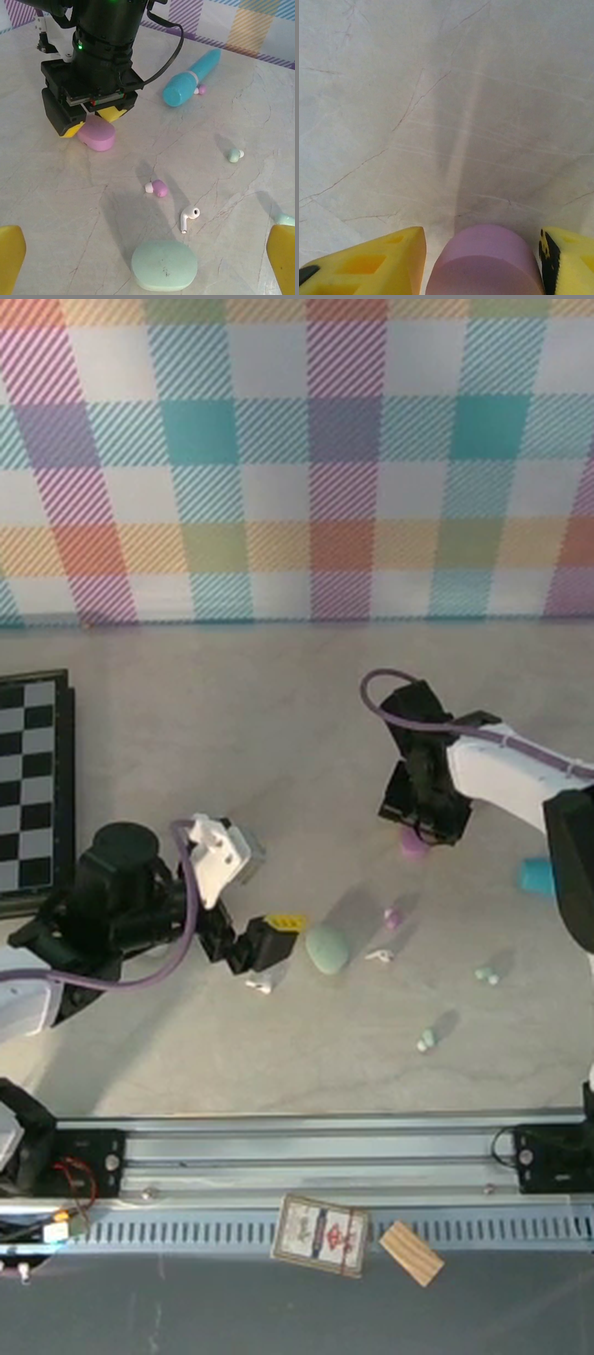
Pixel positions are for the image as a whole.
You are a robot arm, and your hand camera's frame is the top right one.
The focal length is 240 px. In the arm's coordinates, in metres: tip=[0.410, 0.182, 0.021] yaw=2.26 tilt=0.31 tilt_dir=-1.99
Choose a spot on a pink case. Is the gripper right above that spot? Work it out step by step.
Pink case: pixel (486, 263)
Where the gripper would land: (482, 239)
Error right in the picture ~ 0.003 m
Error up in the picture ~ 0.002 m
Picture right, in the arm's axes = (cos(yaw), sin(yaw)) = (cos(2.26), sin(2.26)) = (-0.636, 0.772)
Picture up, in the arm's axes = (-sin(yaw), cos(yaw)) = (-0.772, -0.636)
Move = error right * picture right + error up * picture up = 0.003 * (-0.636, 0.772) + 0.002 * (-0.772, -0.636) = (-0.003, 0.001) m
Target = tip + move = (0.410, 0.182) + (-0.003, 0.001) = (0.407, 0.183) m
Length of the move = sqrt((-0.003)**2 + 0.001**2) = 0.003 m
Lined up (within 0.02 m)? 0.003 < 0.02, so yes
